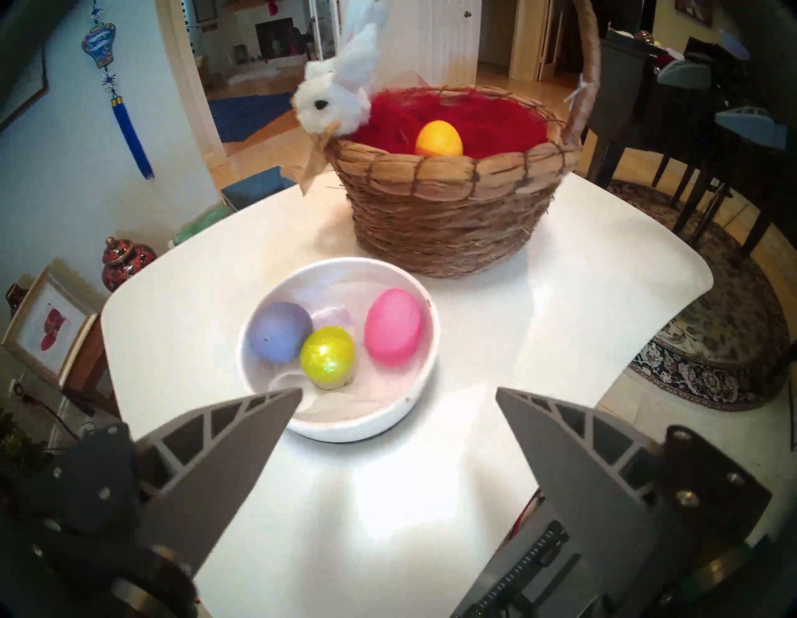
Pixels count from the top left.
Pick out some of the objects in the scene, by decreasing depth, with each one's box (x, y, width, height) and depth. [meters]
1. white bowl: [237, 257, 203, 185], 0.251 m
2. orange egg: [415, 120, 48, 37], 0.233 m
3. brown wicker basket: [325, 0, 275, 277], 0.231 m
4. white bunny plush: [293, 23, 85, 113], 0.212 m
5. pink egg: [364, 288, 58, 79], 0.203 m
6. purple egg: [247, 302, 66, 63], 0.193 m
7. yellow green egg: [299, 326, 57, 64], 0.190 m

